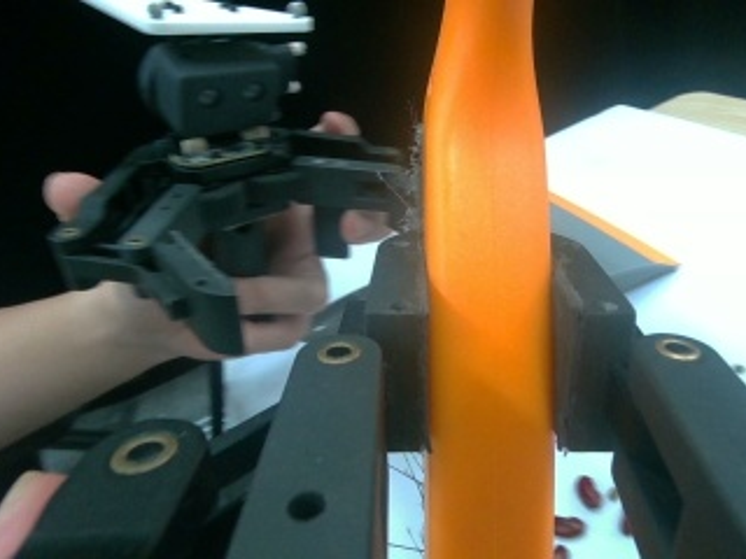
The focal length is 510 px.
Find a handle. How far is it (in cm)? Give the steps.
Pixel: (488, 280)
Edge pixels: (428, 280), (551, 278)
Size in pixels = sqrt((551 - 428)^2 + (280 - 278)^2) = 123 px
Real size: about 2.1 cm
Distance from the camera = focal length * real size / size in pixels = 510 * 2.1 / 123 = 8.7 cm
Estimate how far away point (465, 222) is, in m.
0.082
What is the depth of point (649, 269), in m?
0.335
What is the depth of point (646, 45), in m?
1.353
